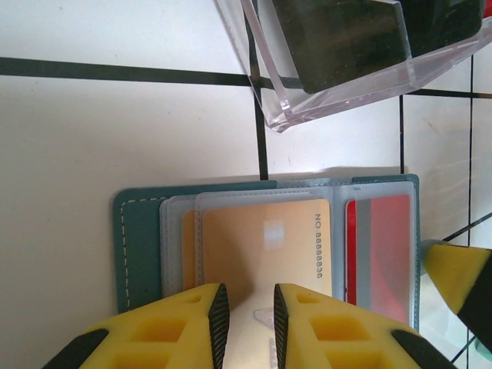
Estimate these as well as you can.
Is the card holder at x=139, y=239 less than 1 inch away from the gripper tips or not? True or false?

False.

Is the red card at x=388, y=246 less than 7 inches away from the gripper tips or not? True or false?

True.

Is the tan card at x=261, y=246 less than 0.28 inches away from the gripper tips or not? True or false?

False.

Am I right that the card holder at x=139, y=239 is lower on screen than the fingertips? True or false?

False.

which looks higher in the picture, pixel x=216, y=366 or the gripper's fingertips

The gripper's fingertips.

